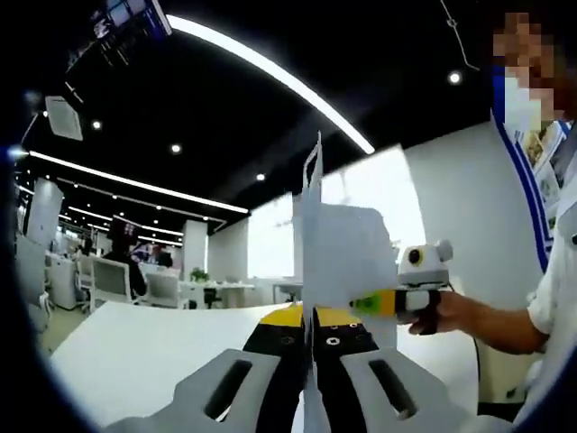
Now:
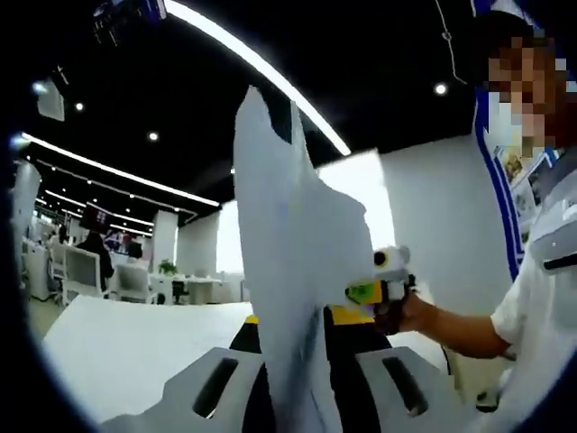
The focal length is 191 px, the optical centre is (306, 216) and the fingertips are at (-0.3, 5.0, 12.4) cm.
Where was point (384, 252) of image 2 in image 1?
[419, 250]
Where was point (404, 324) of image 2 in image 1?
[441, 324]
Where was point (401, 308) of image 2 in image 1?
[435, 309]
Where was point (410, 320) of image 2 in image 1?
[449, 320]
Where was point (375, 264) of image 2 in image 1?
[410, 263]
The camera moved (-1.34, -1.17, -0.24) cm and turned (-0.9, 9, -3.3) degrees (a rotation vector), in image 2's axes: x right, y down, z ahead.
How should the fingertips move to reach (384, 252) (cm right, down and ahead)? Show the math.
Match in image 1: (419, 250)
Lens distortion: too large to triangulate
Depth by eye ≈ 29.4 cm
Right of the camera ≈ 13.0 cm
Down from the camera ≈ 5.8 cm
Offset = (right, down, depth) - fingertips = (13.0, 5.8, 29.4) - (-0.3, 5.0, 12.4) = (13.3, 0.8, 17.0) cm
Between the fingers? no
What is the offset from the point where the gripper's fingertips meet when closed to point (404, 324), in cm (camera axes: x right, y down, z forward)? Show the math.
Match in image 1: (441, 324)
Lens distortion: too large to triangulate
Depth by eye ≈ 26.2 cm
Right of the camera ≈ 17.2 cm
Down from the camera ≈ 18.8 cm
Offset = (right, down, depth) - fingertips = (17.2, 18.8, 26.2) - (-0.3, 5.0, 12.4) = (17.5, 13.8, 13.8) cm
Between the fingers? no
